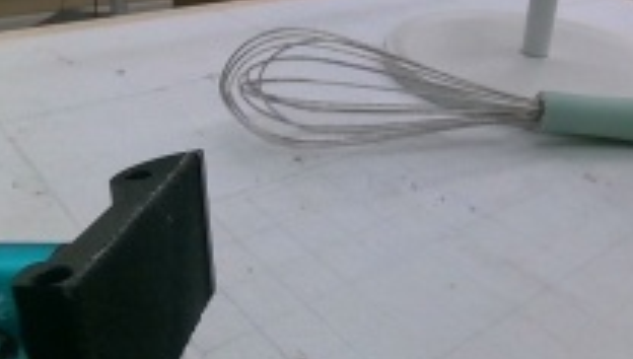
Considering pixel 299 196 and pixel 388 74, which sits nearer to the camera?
pixel 299 196

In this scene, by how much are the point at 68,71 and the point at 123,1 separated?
1768 millimetres

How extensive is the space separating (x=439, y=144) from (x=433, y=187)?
4.5cm

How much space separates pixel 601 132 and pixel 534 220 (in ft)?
0.31

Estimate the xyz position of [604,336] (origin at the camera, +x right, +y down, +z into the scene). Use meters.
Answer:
(0.103, 0.056, 0.228)

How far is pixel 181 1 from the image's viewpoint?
2070mm

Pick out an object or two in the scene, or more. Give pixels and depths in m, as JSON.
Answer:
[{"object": "white mat", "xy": [381, 296], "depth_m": 0.245}, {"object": "whisk", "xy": [415, 98], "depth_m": 0.404}]

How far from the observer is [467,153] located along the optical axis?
1.133ft

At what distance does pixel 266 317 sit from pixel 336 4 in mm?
399

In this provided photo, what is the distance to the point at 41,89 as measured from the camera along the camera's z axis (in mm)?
396

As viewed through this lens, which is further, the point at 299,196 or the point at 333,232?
the point at 299,196

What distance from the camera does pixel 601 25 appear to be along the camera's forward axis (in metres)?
0.56

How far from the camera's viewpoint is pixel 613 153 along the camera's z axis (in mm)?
350

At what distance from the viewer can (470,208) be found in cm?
29.8

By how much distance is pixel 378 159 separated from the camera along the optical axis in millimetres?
336

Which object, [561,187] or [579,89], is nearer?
[561,187]

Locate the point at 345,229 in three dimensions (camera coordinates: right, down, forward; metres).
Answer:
(0.013, 0.021, 0.282)

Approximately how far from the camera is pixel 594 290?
0.815 ft
